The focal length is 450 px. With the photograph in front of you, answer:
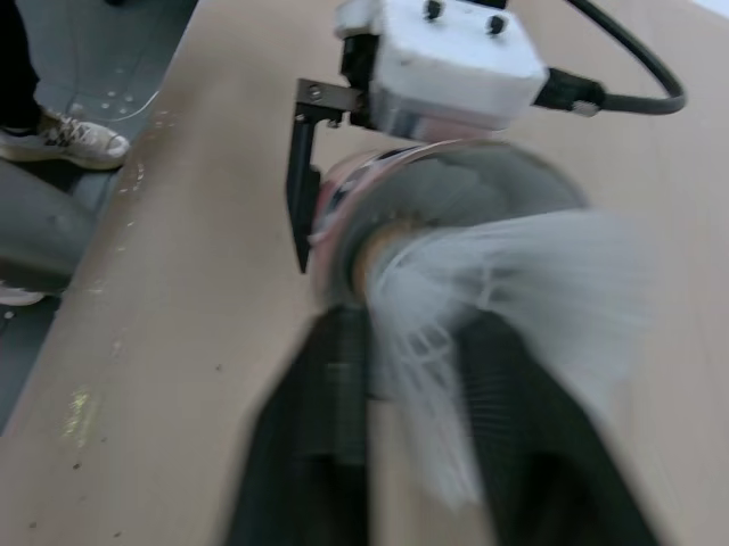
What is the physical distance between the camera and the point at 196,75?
0.910 feet

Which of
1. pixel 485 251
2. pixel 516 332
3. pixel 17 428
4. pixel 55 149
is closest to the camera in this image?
pixel 516 332

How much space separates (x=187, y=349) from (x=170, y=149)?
0.12 m

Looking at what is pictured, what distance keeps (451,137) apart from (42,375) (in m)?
0.19

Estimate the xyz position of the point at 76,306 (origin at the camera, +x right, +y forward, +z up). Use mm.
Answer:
(-133, 202, -14)

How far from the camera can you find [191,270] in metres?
0.22

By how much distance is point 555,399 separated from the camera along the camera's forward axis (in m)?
0.07

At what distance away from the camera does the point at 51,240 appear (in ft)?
1.35

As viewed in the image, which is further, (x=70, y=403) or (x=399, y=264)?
(x=70, y=403)

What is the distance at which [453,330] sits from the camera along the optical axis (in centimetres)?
8.6

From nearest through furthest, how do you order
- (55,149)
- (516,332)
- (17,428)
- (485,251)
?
(516,332) < (485,251) < (17,428) < (55,149)

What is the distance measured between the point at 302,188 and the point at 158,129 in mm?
126

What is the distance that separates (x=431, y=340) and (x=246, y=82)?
0.841 ft

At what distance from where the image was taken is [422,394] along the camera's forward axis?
9.0cm

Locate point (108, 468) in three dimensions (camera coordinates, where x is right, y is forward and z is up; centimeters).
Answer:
(-10.5, 17.8, -7.8)

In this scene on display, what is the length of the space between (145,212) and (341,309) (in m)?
0.19

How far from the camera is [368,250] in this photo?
12.1 cm

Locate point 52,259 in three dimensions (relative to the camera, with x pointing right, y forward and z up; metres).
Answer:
(-0.297, 0.415, 0.016)

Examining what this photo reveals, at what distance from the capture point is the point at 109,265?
0.21 m

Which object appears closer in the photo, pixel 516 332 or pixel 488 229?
pixel 516 332

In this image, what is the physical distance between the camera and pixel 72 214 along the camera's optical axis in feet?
1.43

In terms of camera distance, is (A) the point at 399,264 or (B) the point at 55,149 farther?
(B) the point at 55,149

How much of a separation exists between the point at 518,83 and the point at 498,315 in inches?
2.65
